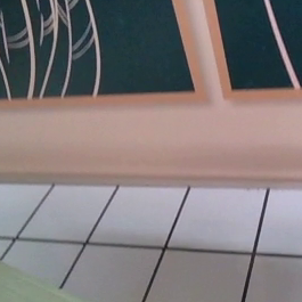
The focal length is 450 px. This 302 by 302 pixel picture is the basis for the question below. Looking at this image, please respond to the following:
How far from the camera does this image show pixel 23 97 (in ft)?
2.037

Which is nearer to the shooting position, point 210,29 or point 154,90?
point 210,29

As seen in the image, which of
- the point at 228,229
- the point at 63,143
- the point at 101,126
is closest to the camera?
the point at 228,229

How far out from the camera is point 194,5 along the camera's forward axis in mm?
454

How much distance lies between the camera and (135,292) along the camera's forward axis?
0.457m

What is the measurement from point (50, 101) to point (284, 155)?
303 millimetres

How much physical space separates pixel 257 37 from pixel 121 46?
0.154 m

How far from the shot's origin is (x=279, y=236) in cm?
45.5

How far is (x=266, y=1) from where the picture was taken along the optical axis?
42.3 cm

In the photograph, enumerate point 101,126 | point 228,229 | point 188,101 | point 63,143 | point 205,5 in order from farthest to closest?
1. point 63,143
2. point 101,126
3. point 188,101
4. point 228,229
5. point 205,5

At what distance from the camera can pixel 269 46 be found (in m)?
0.448

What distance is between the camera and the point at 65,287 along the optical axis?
490 mm

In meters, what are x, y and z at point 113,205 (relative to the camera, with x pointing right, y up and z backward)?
(-0.046, -0.069, -0.576)

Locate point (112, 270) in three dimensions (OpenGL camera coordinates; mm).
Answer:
(-41, -129, -489)

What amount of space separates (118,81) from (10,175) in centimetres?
25.6

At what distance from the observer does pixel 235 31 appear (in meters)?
0.453

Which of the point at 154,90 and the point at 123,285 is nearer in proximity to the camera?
the point at 123,285

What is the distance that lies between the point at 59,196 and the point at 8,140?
0.418ft

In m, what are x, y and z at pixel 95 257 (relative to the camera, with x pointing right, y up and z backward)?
(-0.061, -0.119, -0.513)

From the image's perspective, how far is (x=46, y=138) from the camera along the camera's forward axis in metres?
0.654

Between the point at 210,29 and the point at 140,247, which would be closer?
the point at 210,29

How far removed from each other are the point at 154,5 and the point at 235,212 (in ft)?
0.776

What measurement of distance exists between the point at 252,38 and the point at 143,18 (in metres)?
0.115
